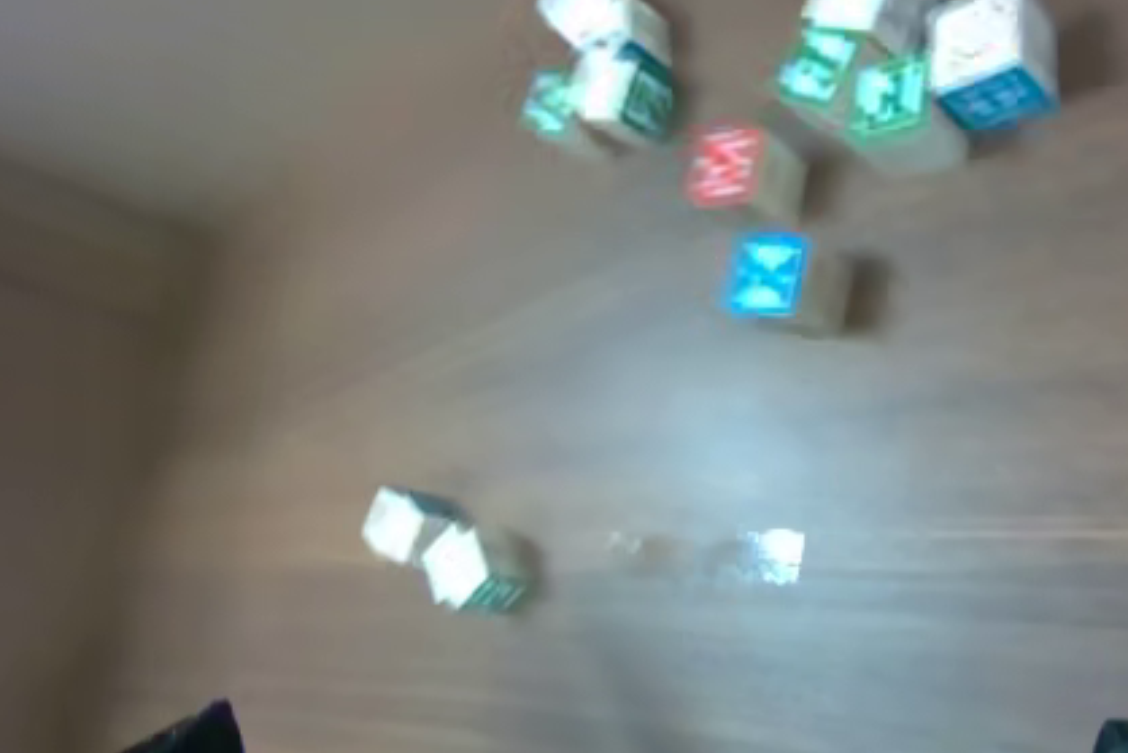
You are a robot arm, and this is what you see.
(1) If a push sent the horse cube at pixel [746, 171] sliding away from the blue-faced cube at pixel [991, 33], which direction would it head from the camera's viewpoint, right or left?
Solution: left
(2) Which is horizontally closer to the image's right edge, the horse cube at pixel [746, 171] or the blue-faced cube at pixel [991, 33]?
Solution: the blue-faced cube
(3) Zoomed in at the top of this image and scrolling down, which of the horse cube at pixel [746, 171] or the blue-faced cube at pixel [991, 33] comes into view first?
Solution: the blue-faced cube
